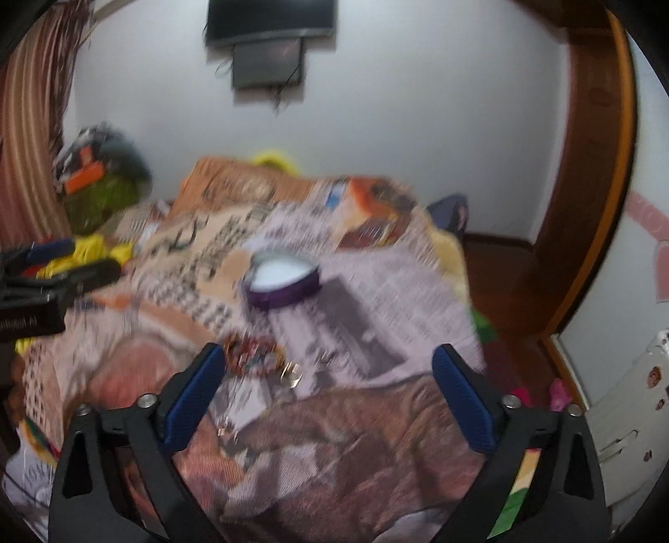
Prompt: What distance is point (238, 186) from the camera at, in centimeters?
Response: about 68.4 cm

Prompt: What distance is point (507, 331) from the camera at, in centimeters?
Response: about 103.8 cm

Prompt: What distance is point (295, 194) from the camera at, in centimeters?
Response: about 74.6 cm

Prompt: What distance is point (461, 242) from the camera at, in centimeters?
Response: about 140.6 cm

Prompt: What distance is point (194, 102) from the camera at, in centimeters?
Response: about 115.7 cm

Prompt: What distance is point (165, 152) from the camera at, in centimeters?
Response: about 132.9 cm

